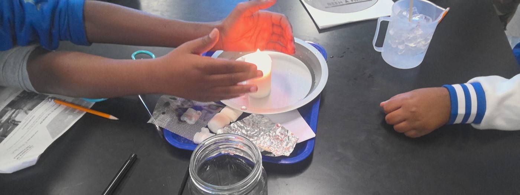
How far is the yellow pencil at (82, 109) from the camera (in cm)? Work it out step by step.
Edge pixels: (53, 100), (118, 119)
Real size across the line of sight ≈ 14.1 cm
Apparent size = √((118 - 53)² + (119 - 100)²) = 68 px
Focal length ≈ 310 px
Depth = focal length × real size / apparent size = 310 × 14.1 / 68 = 64.3 cm
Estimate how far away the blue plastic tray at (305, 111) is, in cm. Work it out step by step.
Edge pixels: (170, 145), (326, 50)
Real size across the line of sight ≈ 34.3 cm
Apparent size = √((326 - 170)² + (145 - 50)²) = 183 px
Depth = focal length × real size / apparent size = 310 × 34.3 / 183 = 58.1 cm
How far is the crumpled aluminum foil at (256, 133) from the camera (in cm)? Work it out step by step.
Edge pixels: (224, 126), (291, 153)
Real size across the line of sight ≈ 13.5 cm
Apparent size = √((291 - 224)² + (153 - 126)²) = 72 px
Depth = focal length × real size / apparent size = 310 × 13.5 / 72 = 58.1 cm
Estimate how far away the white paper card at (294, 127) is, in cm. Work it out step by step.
Edge pixels: (264, 114), (315, 135)
Real size across the line of sight ≈ 11.1 cm
Apparent size = √((315 - 264)² + (135 - 114)²) = 55 px
Depth = focal length × real size / apparent size = 310 × 11.1 / 55 = 62.6 cm
